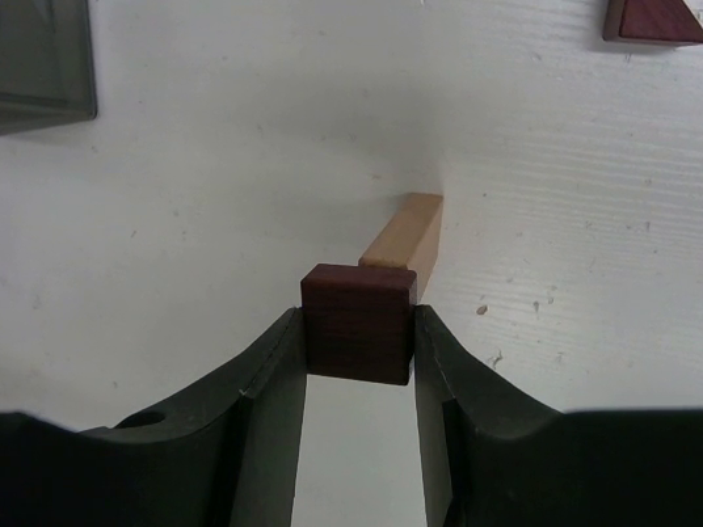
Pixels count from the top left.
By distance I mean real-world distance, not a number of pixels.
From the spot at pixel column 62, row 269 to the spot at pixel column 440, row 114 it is 0.222 m.
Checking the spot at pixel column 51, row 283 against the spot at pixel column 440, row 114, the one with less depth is the spot at pixel column 440, row 114.
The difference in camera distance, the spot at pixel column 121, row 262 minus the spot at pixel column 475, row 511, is 0.220 m.
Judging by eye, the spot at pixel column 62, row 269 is 0.293 m from the camera.
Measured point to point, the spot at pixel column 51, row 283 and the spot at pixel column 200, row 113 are 0.140 m apart.
